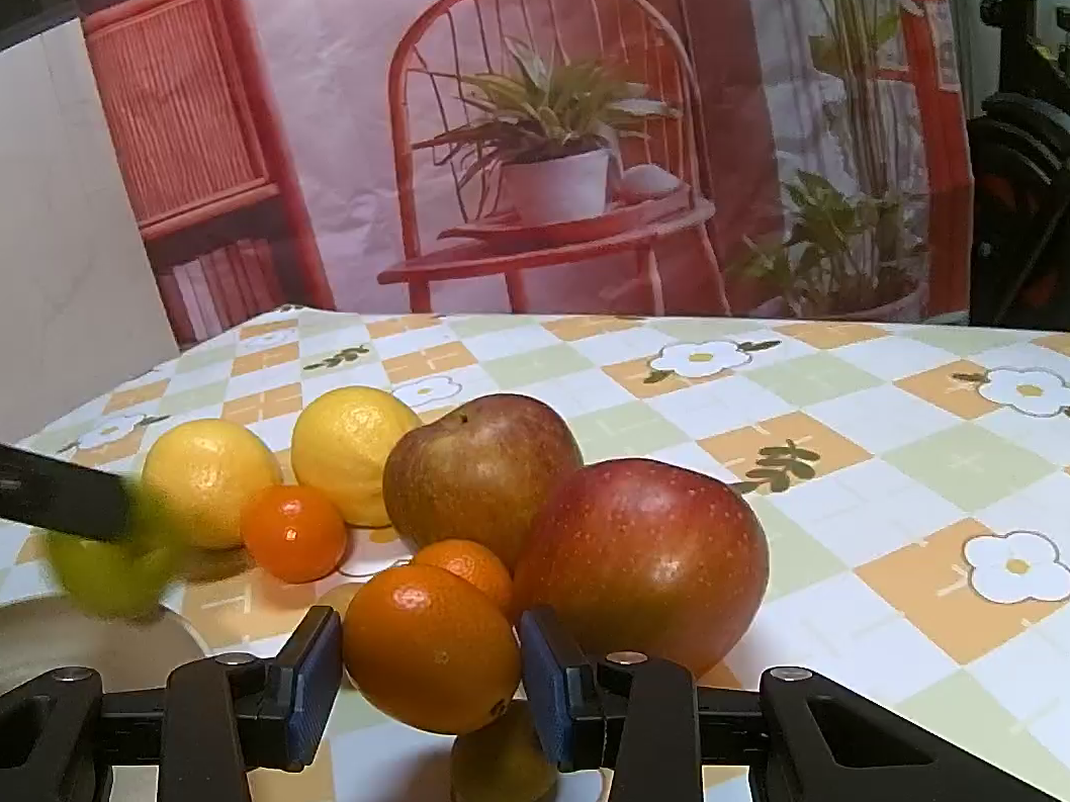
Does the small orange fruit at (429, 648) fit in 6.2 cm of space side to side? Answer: yes
